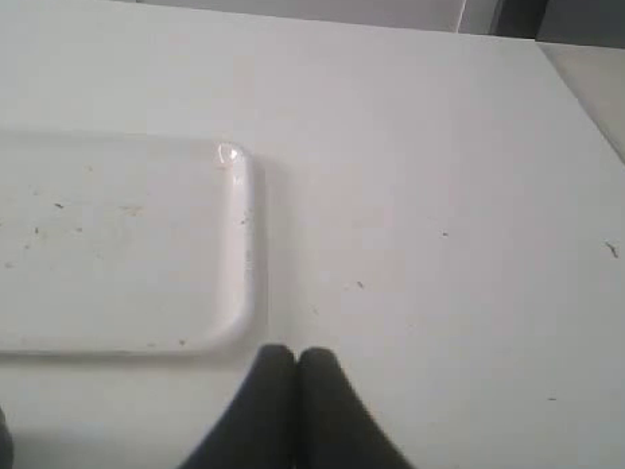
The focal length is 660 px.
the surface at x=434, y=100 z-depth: 57.4 cm
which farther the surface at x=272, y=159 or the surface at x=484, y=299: the surface at x=272, y=159
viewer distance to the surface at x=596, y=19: 101.0 cm
